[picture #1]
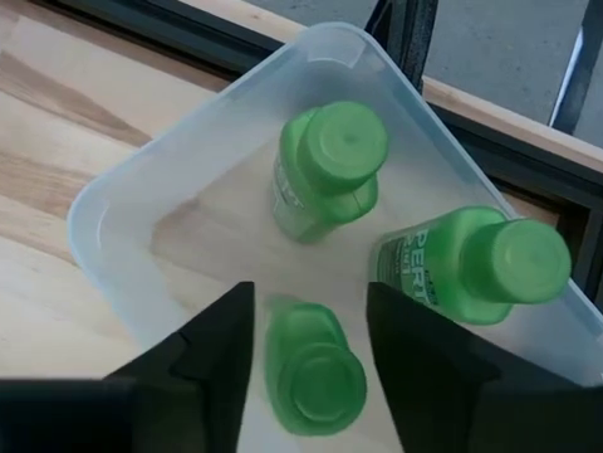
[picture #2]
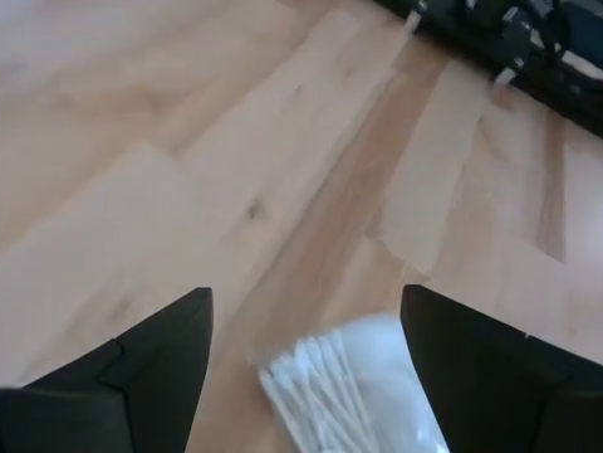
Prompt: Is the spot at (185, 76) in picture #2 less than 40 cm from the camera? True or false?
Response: True

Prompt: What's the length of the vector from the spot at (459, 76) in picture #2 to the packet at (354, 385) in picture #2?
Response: 33.2 cm

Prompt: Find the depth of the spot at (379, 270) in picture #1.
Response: 18.5 cm

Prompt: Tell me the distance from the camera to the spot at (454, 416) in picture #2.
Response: 8.4 cm

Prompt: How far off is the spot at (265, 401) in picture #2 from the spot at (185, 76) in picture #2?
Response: 20.3 cm

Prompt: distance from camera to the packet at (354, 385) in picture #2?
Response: 16.4 cm

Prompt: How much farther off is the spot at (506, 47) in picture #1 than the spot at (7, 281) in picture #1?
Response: 103.0 cm

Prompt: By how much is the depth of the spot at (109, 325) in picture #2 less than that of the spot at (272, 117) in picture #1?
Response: 4.2 cm

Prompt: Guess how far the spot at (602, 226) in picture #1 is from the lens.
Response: 20.4 cm

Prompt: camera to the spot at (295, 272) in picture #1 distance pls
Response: 19.7 cm

